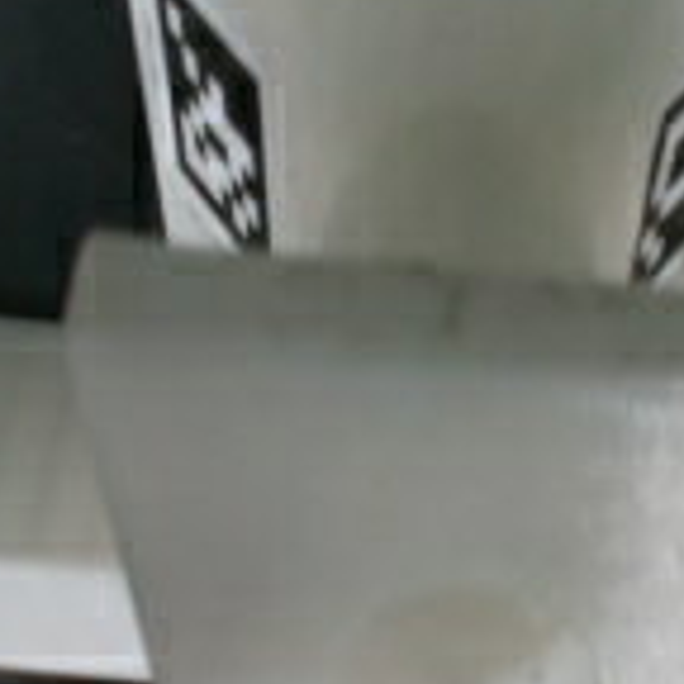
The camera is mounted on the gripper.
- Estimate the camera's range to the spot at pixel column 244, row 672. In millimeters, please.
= 68
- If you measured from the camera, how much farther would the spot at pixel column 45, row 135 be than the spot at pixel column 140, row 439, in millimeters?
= 74
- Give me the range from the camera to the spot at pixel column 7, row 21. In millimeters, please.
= 118
